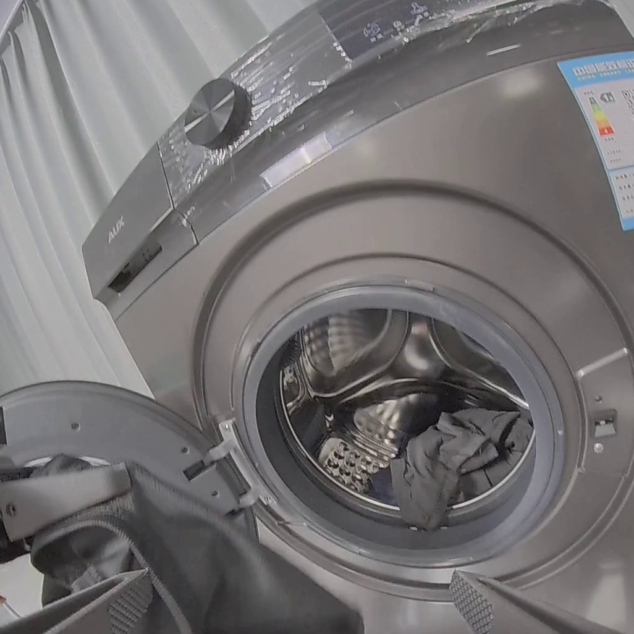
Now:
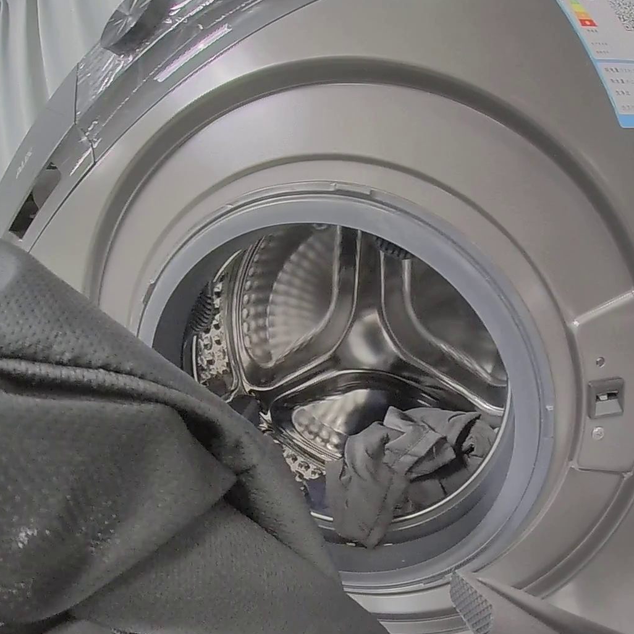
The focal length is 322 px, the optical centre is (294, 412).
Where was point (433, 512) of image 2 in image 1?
[480, 501]
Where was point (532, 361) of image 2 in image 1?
[546, 401]
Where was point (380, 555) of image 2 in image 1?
[438, 536]
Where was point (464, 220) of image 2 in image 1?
[496, 304]
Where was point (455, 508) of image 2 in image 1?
[497, 498]
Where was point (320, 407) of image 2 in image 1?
[377, 409]
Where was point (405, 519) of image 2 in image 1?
[457, 507]
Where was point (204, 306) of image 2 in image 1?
[291, 352]
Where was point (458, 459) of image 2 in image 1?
[500, 455]
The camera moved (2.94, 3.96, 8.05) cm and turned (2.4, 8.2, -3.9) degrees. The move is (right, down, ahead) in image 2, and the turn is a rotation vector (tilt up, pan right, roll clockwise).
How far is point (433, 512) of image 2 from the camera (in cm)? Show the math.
In image 1: (480, 501)
Lens distortion: too large to triangulate
Depth by eye ≈ 29.3 cm
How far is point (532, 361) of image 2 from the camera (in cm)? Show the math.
In image 1: (546, 401)
Lens distortion: too large to triangulate
Depth by eye ≈ 14.6 cm
